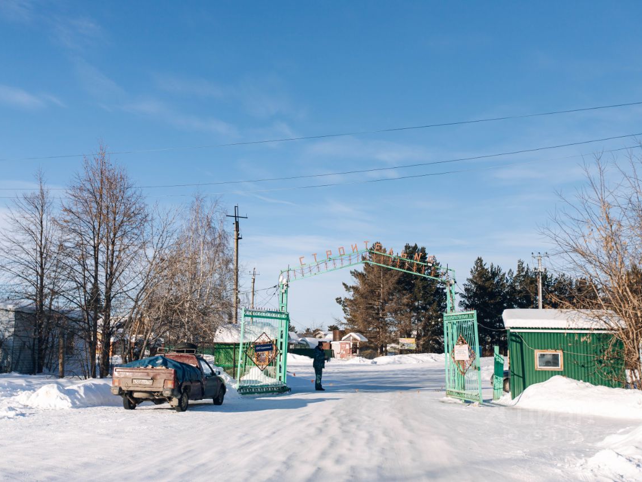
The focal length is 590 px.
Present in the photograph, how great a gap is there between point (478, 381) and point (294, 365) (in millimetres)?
34386

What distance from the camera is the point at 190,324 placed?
2850 cm

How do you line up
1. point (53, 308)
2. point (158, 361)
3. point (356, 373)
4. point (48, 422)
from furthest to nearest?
1. point (356, 373)
2. point (53, 308)
3. point (158, 361)
4. point (48, 422)

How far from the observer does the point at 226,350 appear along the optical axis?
31859 mm

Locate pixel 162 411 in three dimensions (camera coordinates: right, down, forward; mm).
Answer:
(-4162, 4475, 15525)

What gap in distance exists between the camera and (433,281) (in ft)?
213

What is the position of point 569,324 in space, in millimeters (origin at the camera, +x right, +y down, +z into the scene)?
(8680, 2902, 20863)

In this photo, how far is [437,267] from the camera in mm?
26428

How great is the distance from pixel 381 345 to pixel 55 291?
158 ft

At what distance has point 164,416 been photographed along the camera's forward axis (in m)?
14.4

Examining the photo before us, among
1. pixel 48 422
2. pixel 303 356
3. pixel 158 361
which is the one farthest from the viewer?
pixel 303 356

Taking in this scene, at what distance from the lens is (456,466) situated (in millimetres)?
8776

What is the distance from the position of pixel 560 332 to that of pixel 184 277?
736 inches

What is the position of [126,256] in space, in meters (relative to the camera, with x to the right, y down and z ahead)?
(-8.00, 0.65, 24.35)

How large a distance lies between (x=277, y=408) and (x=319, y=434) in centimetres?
613

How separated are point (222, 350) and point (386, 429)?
809 inches

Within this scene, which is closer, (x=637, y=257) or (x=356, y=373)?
(x=637, y=257)

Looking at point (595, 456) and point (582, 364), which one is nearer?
point (595, 456)

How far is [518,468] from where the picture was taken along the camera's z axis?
351 inches

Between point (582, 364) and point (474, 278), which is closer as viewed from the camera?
point (582, 364)

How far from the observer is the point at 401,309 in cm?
6656

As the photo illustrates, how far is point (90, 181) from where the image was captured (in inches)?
954

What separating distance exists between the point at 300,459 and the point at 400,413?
8298mm
